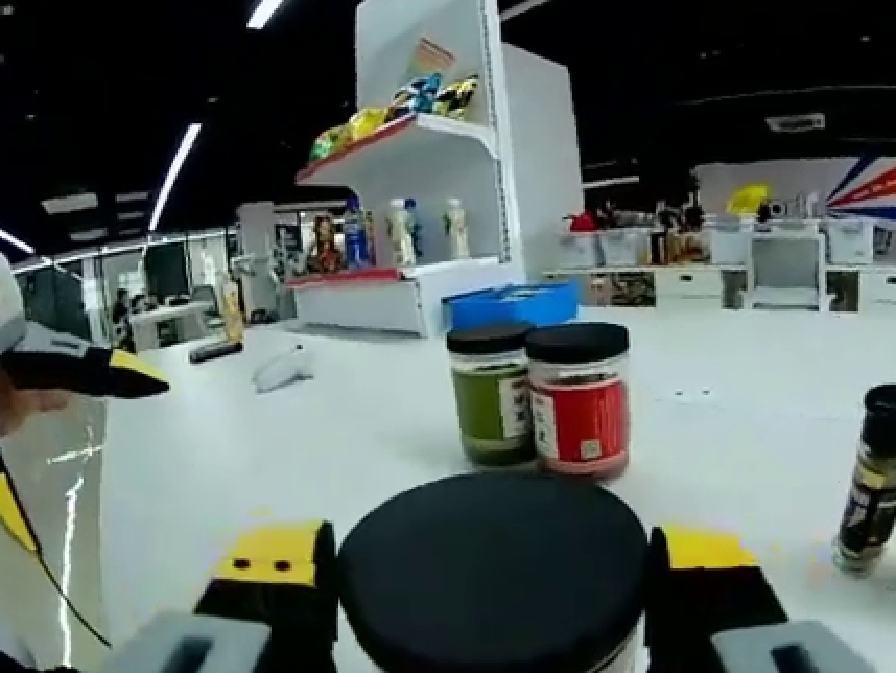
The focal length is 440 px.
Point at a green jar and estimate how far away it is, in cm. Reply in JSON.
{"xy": [487, 356], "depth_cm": 37.2}
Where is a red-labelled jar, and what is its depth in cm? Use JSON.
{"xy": [581, 358], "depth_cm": 31.6}
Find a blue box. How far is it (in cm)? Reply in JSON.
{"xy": [521, 304], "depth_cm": 91.1}
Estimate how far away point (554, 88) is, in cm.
338.0
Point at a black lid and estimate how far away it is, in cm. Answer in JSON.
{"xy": [493, 586], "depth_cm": 9.0}
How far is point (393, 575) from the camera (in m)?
0.095
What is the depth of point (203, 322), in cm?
545.8
